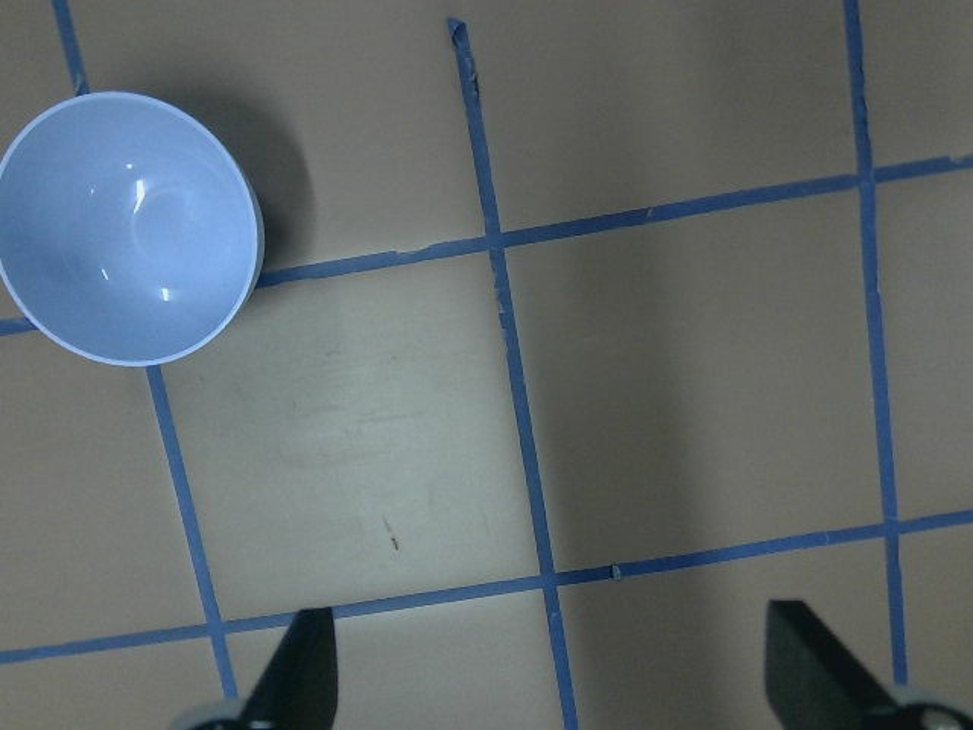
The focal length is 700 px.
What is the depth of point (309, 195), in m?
0.455
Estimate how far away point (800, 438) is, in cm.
48.0
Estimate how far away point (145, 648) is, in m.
0.509
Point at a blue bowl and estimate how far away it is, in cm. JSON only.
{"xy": [133, 227], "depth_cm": 44.7}
